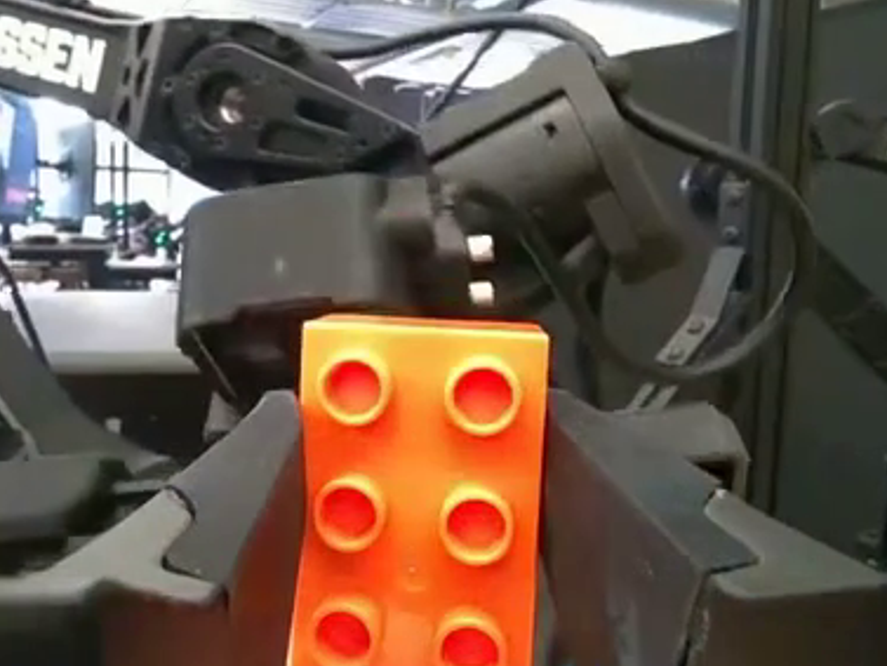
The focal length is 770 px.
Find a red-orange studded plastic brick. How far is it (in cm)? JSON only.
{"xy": [422, 387], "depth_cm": 9.6}
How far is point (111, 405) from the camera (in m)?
0.617
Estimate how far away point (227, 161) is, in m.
0.251
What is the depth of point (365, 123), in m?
0.232
